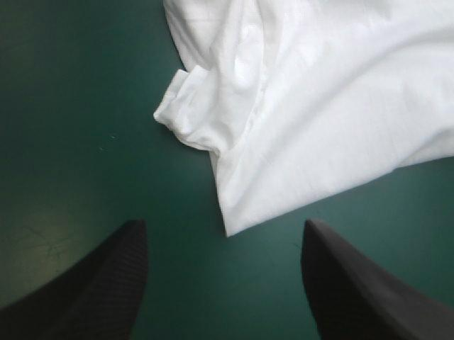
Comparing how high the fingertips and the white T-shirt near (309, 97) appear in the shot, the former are lower.
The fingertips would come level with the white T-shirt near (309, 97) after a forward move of 19.0 centimeters.
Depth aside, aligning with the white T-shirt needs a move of 7.2 centimeters to the right and 1.1 centimeters up.
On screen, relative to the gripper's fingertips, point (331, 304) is lower.
